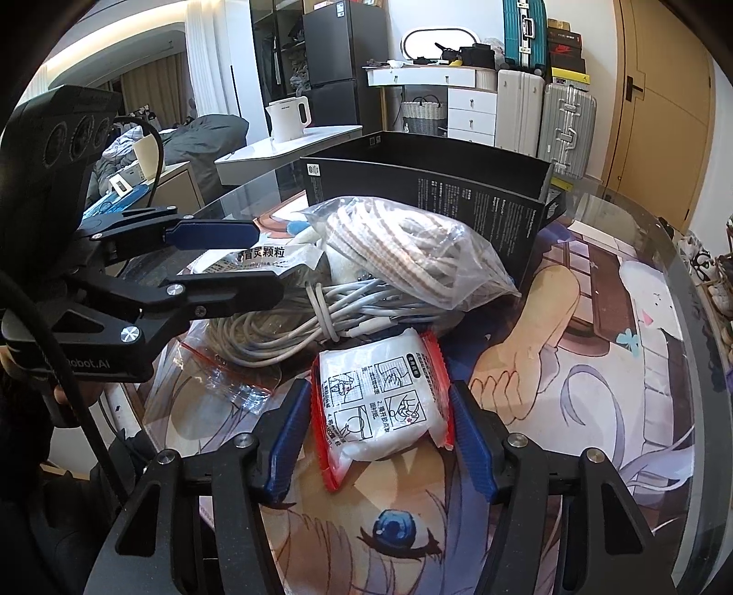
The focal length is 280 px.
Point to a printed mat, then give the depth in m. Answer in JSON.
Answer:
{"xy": [572, 366], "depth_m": 0.133}

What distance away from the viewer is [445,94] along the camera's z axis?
1.53 meters

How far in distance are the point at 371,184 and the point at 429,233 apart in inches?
4.48

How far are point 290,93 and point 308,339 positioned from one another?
9.805 feet

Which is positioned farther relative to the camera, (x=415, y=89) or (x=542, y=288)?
(x=415, y=89)

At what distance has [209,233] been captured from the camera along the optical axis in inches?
5.56

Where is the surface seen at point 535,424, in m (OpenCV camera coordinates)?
(0.075, 0.052, 0.114)

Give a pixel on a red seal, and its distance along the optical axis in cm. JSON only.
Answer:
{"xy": [220, 366], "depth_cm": 14.5}

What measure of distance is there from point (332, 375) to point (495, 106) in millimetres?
1978

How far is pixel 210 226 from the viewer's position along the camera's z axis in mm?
140

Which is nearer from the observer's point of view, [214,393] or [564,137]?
[214,393]

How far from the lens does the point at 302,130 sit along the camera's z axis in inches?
43.79

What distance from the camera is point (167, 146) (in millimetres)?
1158

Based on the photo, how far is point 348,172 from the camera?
0.17 m

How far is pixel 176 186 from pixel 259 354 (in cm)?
71.2

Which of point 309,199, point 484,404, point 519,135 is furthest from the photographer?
point 519,135

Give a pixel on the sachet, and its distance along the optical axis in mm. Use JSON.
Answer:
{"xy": [260, 256], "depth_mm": 147}

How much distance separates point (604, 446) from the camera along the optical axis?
0.10m

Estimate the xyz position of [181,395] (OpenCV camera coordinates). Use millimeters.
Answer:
(-118, 46, 131)

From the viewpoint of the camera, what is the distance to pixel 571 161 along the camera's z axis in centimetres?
124.2
